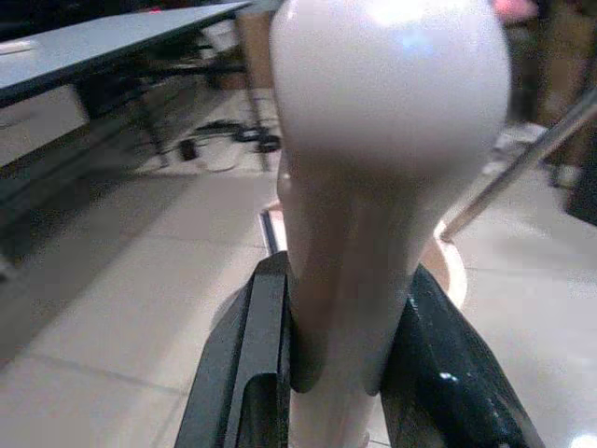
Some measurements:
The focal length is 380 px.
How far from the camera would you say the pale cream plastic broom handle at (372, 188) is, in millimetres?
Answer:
54 millimetres
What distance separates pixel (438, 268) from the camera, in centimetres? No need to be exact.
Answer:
49 centimetres
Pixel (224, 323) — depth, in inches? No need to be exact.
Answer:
3 inches
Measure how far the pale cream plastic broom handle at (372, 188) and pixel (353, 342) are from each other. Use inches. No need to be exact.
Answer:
1 inch
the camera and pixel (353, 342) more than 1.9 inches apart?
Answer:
yes
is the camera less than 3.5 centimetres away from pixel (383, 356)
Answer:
no
